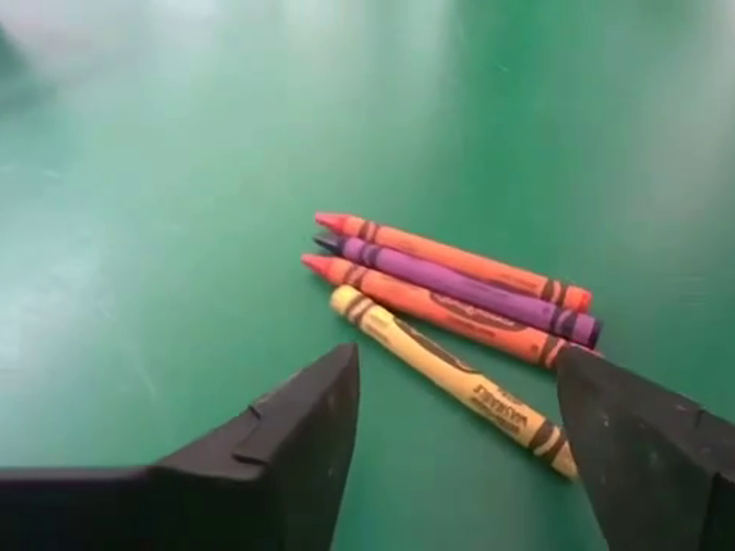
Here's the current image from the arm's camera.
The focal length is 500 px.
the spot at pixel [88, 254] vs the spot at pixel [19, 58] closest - the spot at pixel [88, 254]
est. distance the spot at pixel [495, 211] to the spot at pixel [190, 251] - 10 cm
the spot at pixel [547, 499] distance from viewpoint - 11 cm
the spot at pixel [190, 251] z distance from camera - 17 cm
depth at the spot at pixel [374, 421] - 12 cm
